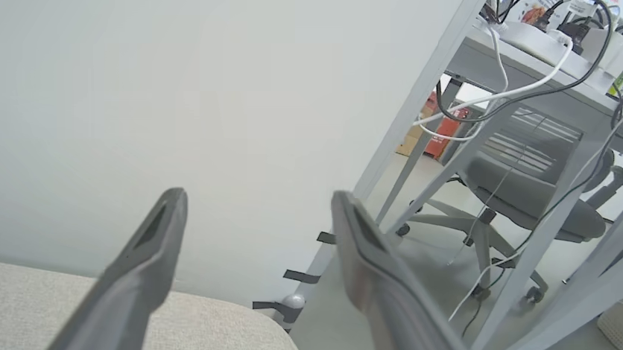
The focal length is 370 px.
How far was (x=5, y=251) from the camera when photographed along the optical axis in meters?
0.435

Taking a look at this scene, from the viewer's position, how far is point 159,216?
0.090m

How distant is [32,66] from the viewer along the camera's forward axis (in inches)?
13.29

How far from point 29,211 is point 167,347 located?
0.263 meters

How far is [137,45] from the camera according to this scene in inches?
14.13

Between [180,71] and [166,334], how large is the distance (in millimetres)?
281

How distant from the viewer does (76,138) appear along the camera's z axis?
0.389m

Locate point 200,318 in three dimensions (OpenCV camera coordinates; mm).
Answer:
(-126, 164, 405)

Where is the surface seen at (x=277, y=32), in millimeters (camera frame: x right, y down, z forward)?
(-37, -156, 396)

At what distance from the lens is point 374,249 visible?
8.6 centimetres

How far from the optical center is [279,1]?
381 millimetres

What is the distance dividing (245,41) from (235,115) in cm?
8.7

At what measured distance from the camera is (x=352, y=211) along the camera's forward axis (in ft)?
0.321

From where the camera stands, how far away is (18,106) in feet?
1.153

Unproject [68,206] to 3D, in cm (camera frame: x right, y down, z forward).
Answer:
(-31.5, 4.2, 43.1)

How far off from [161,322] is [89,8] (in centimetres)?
33.3

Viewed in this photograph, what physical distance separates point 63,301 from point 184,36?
300mm
